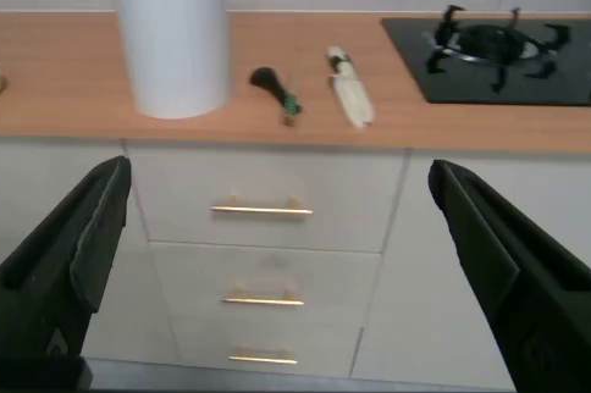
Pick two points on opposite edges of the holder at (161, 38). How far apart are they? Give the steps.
True size ≈ 13.0 cm
Opposite edges: (123, 42), (228, 33)
Size in pixels = √((228 - 123)² + (42 - 33)²) = 105 px
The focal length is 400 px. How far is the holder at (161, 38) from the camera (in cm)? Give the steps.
Depth = focal length × true size / size in pixels = 400 × 13.0 / 105 = 49.5 cm
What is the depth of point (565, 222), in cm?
58.8
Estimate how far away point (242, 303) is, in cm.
79.8
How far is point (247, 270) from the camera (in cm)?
72.3
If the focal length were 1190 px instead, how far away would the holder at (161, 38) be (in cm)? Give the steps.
Depth = focal length × true size / size in pixels = 1190 × 13.0 / 105 = 147.3 cm
